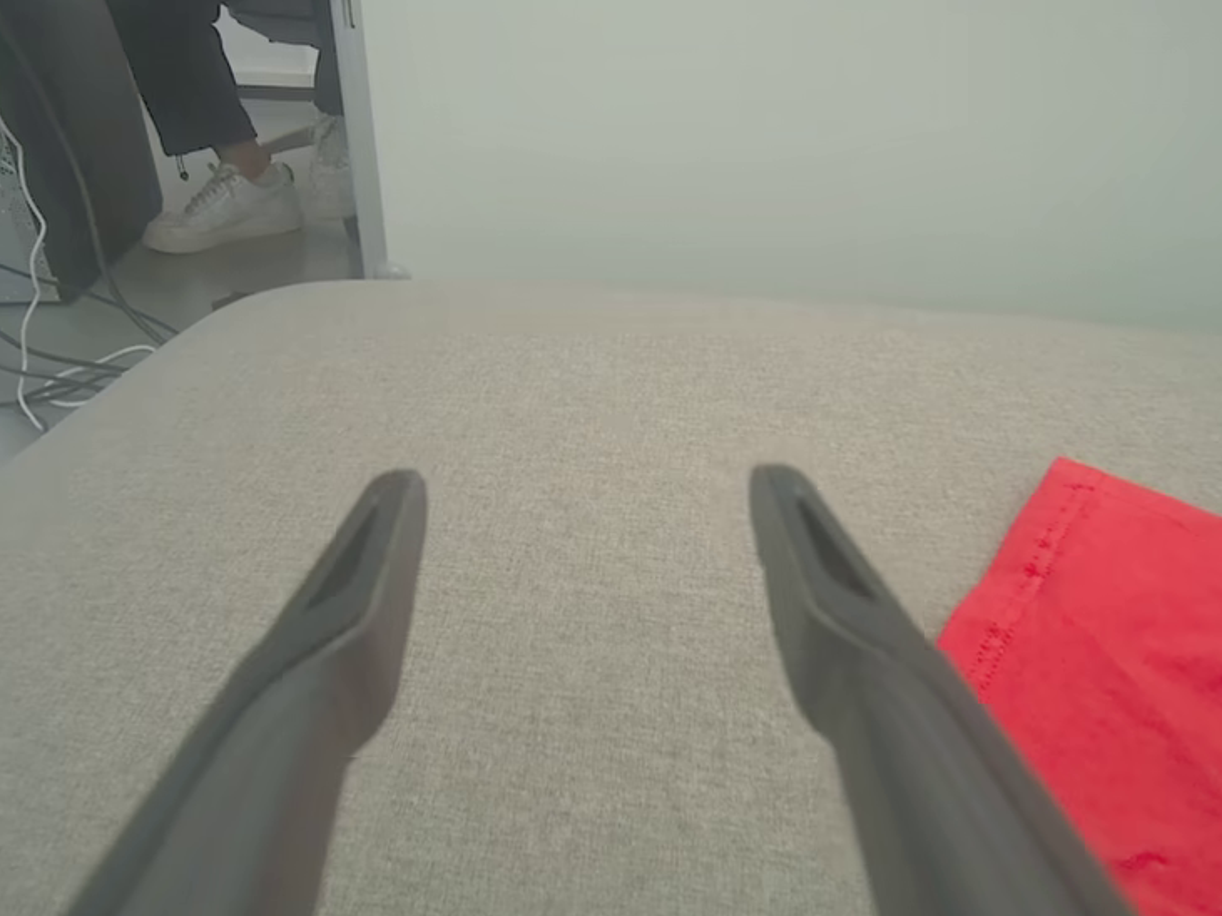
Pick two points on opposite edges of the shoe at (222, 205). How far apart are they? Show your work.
Real span: about 27.5 cm
Edges: (154, 220), (297, 189)
Apparent span = sqrt((297 - 154)^2 + (220 - 189)^2) = 146 px
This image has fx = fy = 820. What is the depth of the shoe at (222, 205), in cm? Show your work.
Depth = focal length * real span / apparent span = 820 * 27.5 / 146 = 154.5 cm
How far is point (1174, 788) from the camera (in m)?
0.208
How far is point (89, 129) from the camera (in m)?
1.378
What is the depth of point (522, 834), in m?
0.210
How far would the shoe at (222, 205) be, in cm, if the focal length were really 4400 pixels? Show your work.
Depth = focal length * real span / apparent span = 4400 * 27.5 / 146 = 828.8 cm
